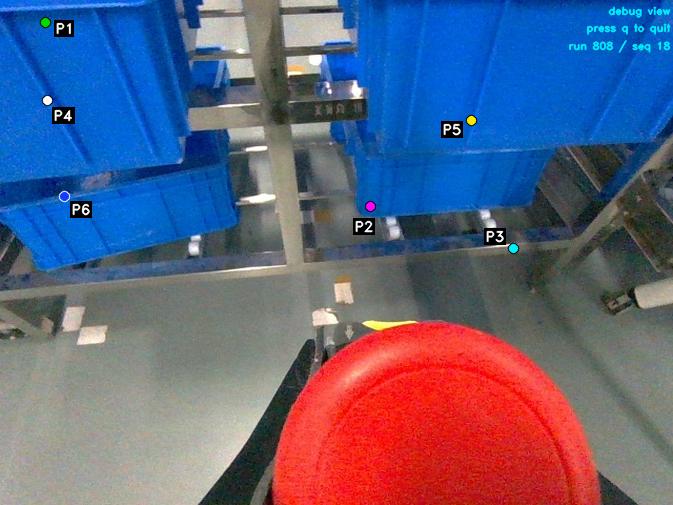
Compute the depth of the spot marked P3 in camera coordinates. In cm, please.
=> 94.5
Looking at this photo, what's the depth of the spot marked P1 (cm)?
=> 32.7
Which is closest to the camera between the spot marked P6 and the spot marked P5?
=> spot marked P5
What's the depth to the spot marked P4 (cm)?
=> 36.4
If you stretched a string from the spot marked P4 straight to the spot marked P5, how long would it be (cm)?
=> 38.8
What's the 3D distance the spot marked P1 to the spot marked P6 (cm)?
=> 52.7
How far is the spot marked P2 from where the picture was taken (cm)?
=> 93.8
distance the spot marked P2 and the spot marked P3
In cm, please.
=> 33.4
